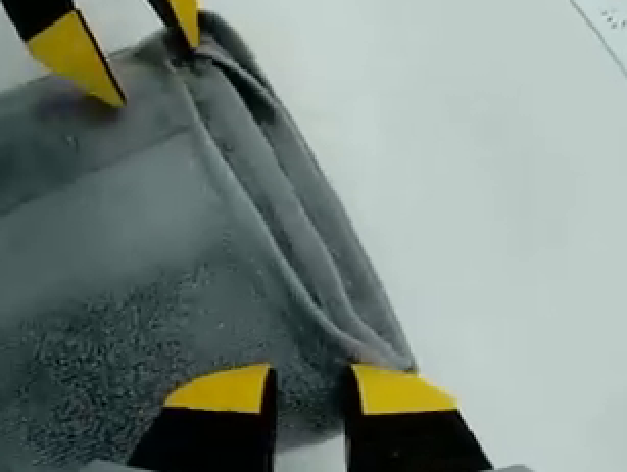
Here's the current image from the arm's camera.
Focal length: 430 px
Give me the depth of the spot at pixel column 407, row 466.
Answer: 0.069 m
Quick check: how far is the spot at pixel column 560, row 52 from the spot at pixel column 156, row 178?
Answer: 0.245 m
From the camera, how far is the spot at pixel column 182, row 262?
Answer: 0.145 m
Looking at this photo, is the spot at pixel column 560, row 52 or the spot at pixel column 76, row 135 farther from where the picture was taken?
Answer: the spot at pixel column 560, row 52
Tell me how much more distant the spot at pixel column 544, row 199 is than the spot at pixel column 156, row 178.
Answer: 0.040 m
Are the camera and the spot at pixel column 5, row 317 separated by more than 0.31 m? (yes/no)
Answer: no
